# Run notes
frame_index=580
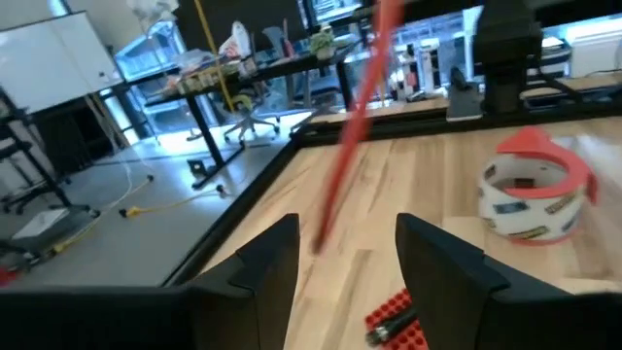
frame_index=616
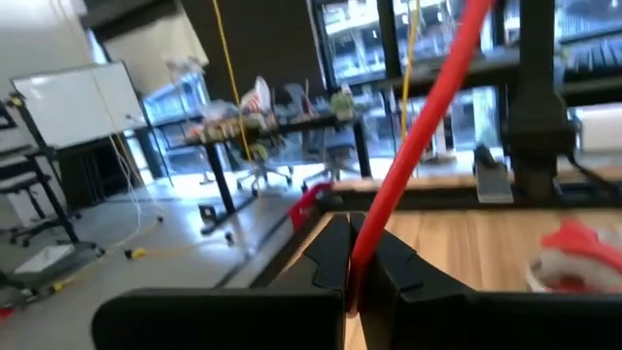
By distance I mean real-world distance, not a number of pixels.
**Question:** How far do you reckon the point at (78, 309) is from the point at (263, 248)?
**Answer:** About 4.0 feet apart.

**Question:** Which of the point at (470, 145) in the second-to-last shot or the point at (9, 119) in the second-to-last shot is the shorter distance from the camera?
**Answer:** The point at (470, 145) in the second-to-last shot is in front.

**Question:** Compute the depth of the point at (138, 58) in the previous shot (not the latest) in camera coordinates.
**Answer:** It's roughly 12.6 feet from the lens.

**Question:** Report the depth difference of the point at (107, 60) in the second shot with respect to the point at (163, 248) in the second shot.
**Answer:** By about 4.5 feet.

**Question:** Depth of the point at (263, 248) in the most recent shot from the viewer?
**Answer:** Approximately 7.3 feet.

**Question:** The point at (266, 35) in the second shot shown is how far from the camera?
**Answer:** Around 10.7 feet.

